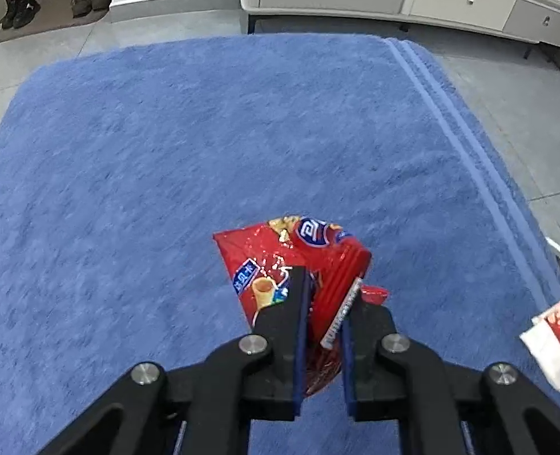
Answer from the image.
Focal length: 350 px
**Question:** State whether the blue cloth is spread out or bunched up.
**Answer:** Spread out flat

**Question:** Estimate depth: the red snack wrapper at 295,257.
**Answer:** about 13.1cm

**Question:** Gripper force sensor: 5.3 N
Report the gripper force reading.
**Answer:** 5.3 N

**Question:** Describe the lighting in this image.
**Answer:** Fairly even indoor lighting

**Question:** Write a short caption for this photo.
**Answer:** A black robotic gripper holds a crumpled red wrapper above a blue towel-like cloth.

